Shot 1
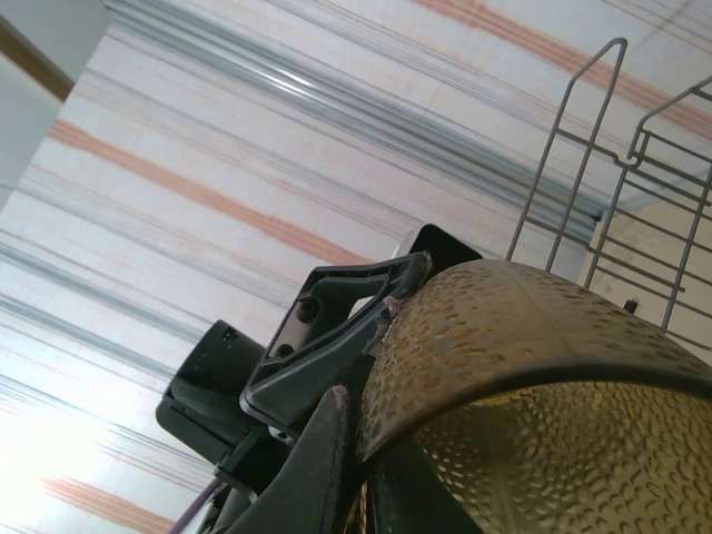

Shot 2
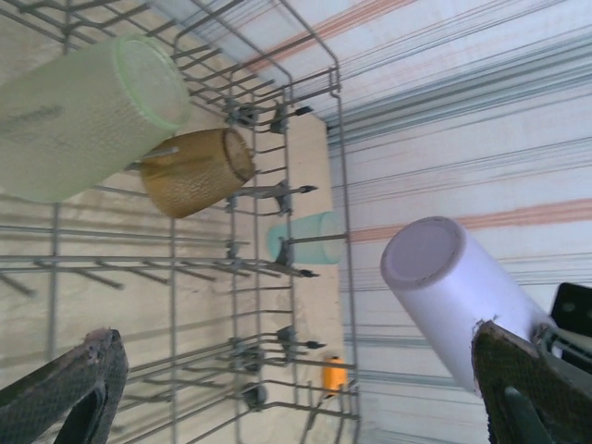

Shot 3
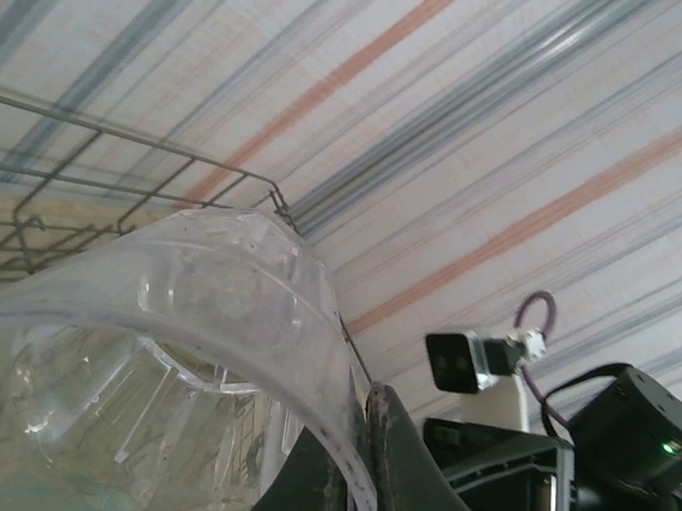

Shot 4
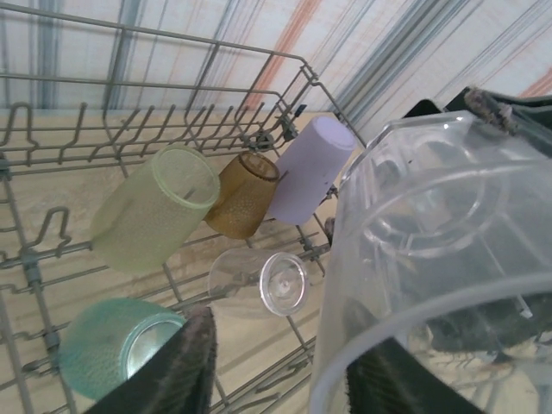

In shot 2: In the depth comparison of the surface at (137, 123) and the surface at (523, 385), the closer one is the surface at (523, 385).
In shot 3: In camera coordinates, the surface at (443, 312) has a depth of 87.9 cm.
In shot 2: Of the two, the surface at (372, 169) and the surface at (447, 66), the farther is the surface at (372, 169).
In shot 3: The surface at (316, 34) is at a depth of 52.9 cm.
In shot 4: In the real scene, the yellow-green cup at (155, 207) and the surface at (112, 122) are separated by 27.7 cm, point to point.
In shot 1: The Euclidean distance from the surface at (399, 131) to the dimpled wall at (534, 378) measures 76.0 cm.
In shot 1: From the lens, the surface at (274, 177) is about 77.5 cm away.
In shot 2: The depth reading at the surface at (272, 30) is 51.6 cm.
